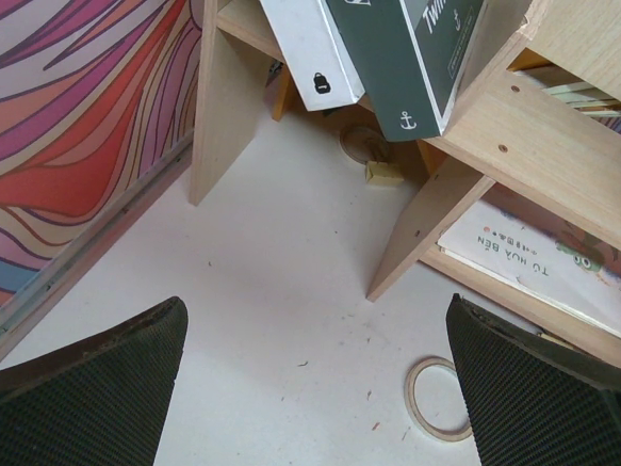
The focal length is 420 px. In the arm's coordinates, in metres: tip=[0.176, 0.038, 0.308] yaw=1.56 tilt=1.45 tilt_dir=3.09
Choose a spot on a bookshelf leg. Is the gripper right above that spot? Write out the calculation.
Bookshelf leg: at (452, 191)
Going straight down, the gripper lands at: (220, 439)
Error right in the picture ≈ 0.169 m
Error up in the picture ≈ 0.196 m
Picture right, in the arm's axes = (cos(yaw), sin(yaw)) = (cos(1.56), sin(1.56)) = (0.011, 1.000)
Picture up, in the arm's axes = (-sin(yaw), cos(yaw)) = (-1.000, 0.011)
Move = error right × picture right + error up × picture up = 0.169 × (0.011, 1.000) + 0.196 × (-1.000, 0.011) = (-0.194, 0.171) m
Goal = tip + move = (0.176, 0.038) + (-0.194, 0.171) = (-0.018, 0.209) m
Distance to move = √((-0.194)² + 0.171²) = 0.259 m
Lined up (within 0.02 m)? 0.259 ≥ 0.02, so no
